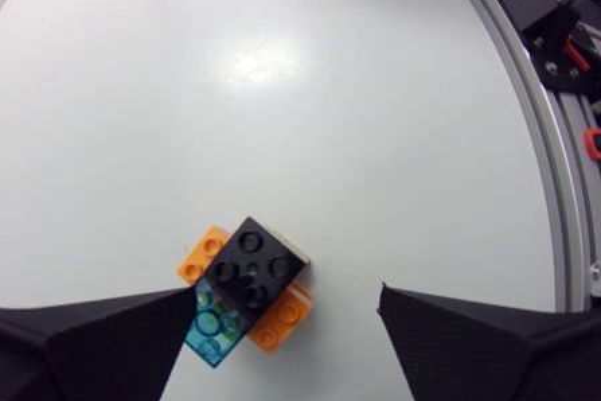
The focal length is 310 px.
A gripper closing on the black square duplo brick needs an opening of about 0.031 m.
